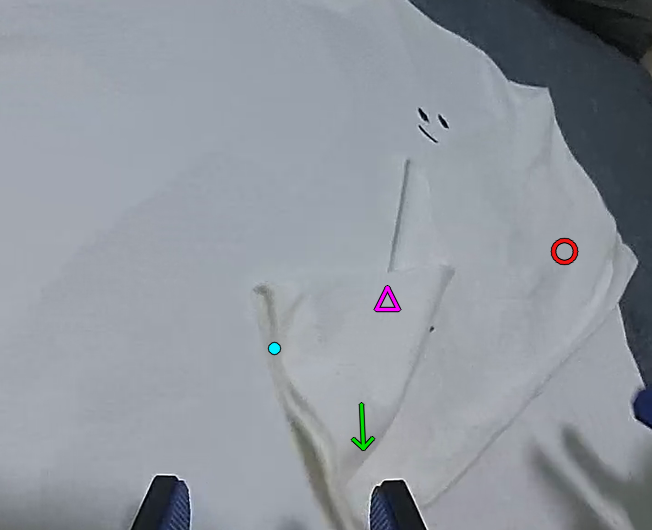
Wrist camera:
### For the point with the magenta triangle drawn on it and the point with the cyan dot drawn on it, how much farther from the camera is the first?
approximately 4.4 centimetres

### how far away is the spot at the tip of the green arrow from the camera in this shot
approximately 18.9 centimetres

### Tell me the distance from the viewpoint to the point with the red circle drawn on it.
approximately 36.4 centimetres

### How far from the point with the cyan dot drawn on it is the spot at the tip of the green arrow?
approximately 4.7 centimetres

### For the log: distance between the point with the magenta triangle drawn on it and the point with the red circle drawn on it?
approximately 19.1 centimetres

